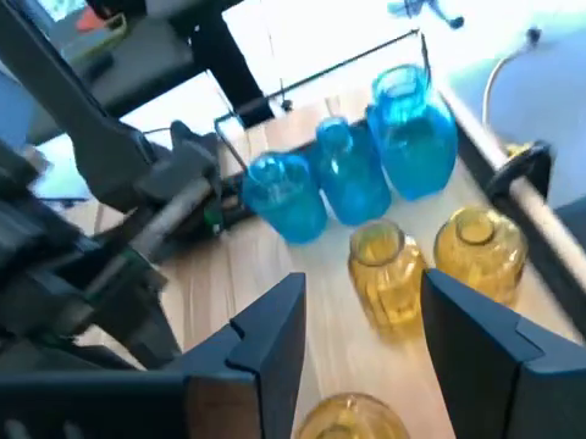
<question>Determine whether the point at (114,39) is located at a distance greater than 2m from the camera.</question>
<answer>no</answer>
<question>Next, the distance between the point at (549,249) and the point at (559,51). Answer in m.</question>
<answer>around 1.818m</answer>
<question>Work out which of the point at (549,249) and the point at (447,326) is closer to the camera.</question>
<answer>the point at (447,326)</answer>
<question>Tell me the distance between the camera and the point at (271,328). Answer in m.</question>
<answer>around 0.072m</answer>
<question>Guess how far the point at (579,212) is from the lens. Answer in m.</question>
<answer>around 1.177m</answer>
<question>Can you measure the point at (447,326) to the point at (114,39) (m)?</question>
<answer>around 1.027m</answer>
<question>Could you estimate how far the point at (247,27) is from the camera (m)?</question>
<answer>around 0.801m</answer>
